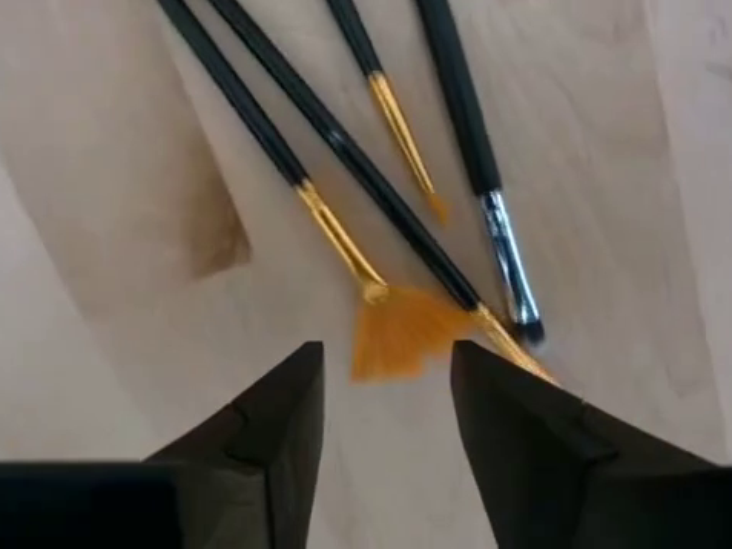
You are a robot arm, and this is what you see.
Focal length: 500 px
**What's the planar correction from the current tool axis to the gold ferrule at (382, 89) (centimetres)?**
0.1 cm left / 5.6 cm up

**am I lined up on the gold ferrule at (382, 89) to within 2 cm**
No

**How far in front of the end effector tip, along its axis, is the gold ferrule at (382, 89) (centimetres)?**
1.6 cm

